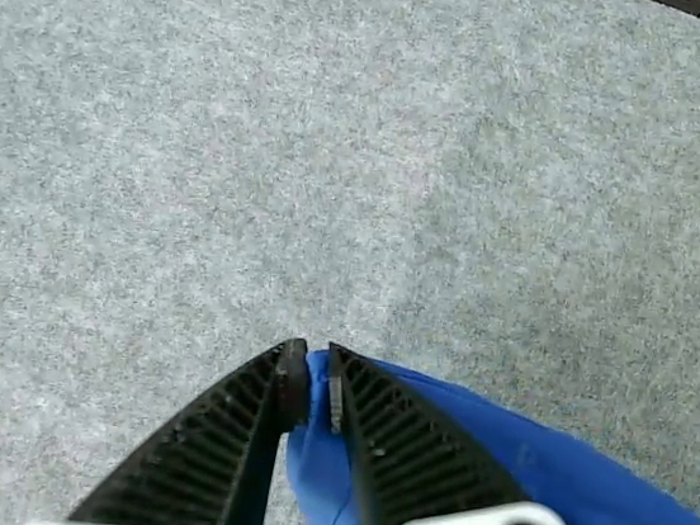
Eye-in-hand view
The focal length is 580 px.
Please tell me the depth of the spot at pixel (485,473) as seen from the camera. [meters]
~0.090 m.
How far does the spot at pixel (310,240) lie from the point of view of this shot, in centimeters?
~28.2 cm.
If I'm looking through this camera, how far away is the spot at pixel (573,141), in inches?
~11.2 in.
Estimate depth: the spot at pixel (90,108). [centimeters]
~29.7 cm.
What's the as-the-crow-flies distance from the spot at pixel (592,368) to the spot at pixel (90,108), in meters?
~0.279 m.
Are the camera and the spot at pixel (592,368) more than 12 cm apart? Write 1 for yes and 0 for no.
1
